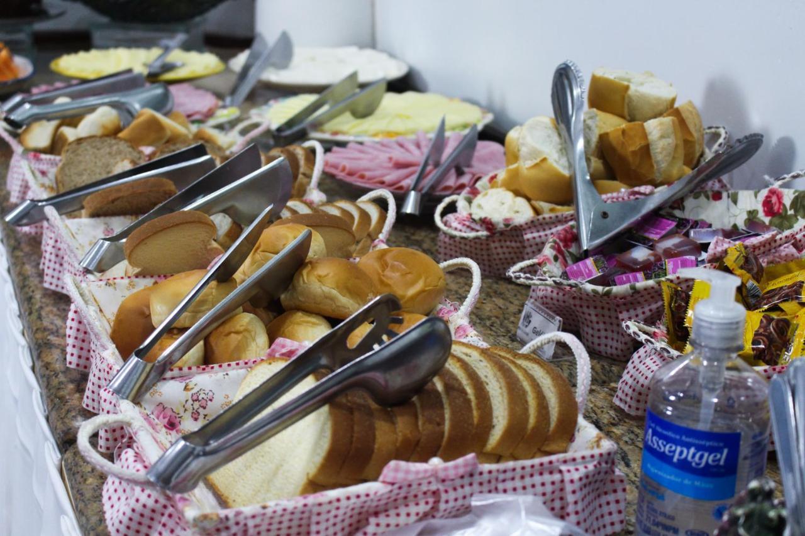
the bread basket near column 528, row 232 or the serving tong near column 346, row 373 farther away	the bread basket
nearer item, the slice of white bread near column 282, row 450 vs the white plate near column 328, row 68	the slice of white bread
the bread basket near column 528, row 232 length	11.5 inches
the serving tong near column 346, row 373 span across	2.1 inches
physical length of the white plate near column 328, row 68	11.0 inches
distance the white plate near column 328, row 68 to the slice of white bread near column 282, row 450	53.8 inches
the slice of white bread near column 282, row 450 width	3.8 inches
